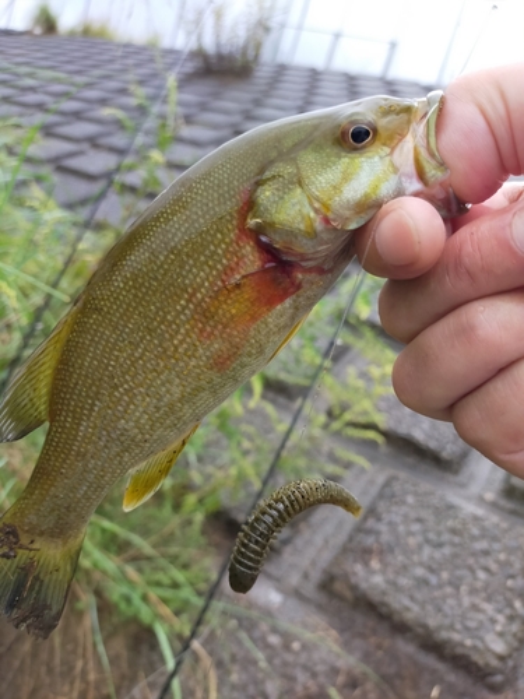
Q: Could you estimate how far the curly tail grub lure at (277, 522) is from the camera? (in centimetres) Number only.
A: 34.6
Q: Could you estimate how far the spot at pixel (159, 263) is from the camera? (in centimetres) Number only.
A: 34.5
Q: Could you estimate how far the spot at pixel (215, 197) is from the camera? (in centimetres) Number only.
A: 34.2
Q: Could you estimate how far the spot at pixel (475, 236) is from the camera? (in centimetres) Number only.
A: 35.4
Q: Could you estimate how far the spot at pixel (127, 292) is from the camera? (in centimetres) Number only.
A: 34.6
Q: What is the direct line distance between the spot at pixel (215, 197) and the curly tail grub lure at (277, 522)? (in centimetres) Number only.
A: 11.8
